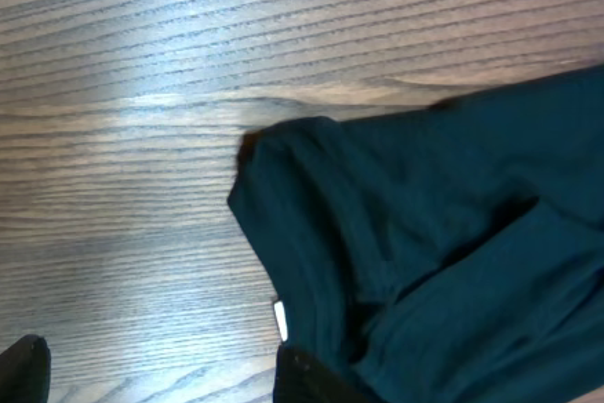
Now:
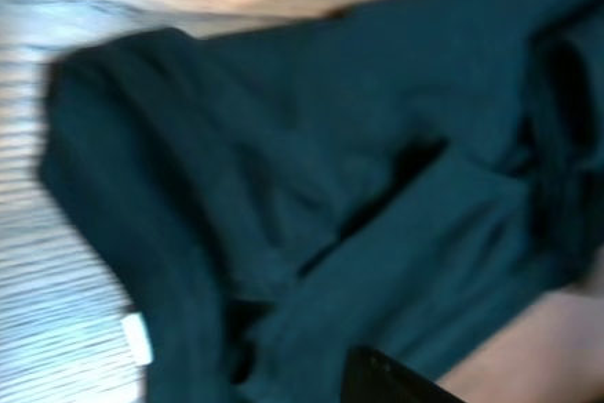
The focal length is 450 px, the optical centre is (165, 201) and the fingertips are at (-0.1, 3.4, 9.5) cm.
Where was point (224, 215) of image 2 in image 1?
[350, 240]
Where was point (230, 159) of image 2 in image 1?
[359, 200]
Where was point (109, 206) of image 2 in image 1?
[273, 226]
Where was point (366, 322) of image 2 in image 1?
[461, 335]
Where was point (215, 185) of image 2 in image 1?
[349, 218]
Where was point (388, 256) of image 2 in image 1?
[483, 287]
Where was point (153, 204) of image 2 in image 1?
[301, 228]
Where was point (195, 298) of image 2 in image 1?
[325, 297]
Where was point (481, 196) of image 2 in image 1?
[578, 247]
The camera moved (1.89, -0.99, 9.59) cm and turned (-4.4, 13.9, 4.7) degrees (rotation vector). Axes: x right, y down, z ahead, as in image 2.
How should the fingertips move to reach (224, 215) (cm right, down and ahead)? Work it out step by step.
Same point in image 1: (350, 240)
Lens distortion: small
With the camera's turn undone = (350, 240) rotated by (4.4, -13.9, -4.7) degrees = (233, 194)
Shift in y = 194 − 215 = -21 px
Pixels from centre = 194 − 201 = -7 px
Depth = (focal length × move down − pixels from centre × move ahead) ÷ shift = (450 × (-0.99) − (-7) × 9.59) ÷ (-21) = (-445.5 − (-67.13)) ÷ (-21) = -378.37 ÷ (-21) = 18.0 cm
Right of the camera = (x − centre x) × depth ÷ focal length = (224 − 165) × 18.0 ÷ 450 = 2.4 cm
Down from the camera = (y − centre y) × depth ÷ focal length = (215 − 201) × 18.0 ÷ 450 = 0.6 cm
Offset = (right, down, depth) − fingertips = (2.4, 0.6, 18.0) − (-0.1, 3.4, 9.5) = (2.5, -2.8, 8.5) cm
Between the fingers? no
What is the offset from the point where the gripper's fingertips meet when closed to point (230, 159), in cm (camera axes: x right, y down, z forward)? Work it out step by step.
Same point in image 1: (359, 200)
Lens distortion: small
With the camera's turn undone = (359, 200) rotated by (4.4, -13.9, -4.7) degrees = (238, 156)
Shift in x = 238 − 230 = 8 px, too small to triangulate
Estimated depth ≈ 17.4 cm
Right of the camera = (x − centre x) × depth ÷ focal length = (230 − 165) × 17.4 ÷ 450 = 2.5 cm
Down from the camera = (y − centre y) × depth ÷ focal length = (159 − 201) × 17.4 ÷ 450 = -1.6 cm
Offset = (right, down, depth) − fingertips = (2.5, -1.6, 17.4) − (-0.1, 3.4, 9.5) = (2.6, -5.0, 7.9) cm
Between the fingers? no
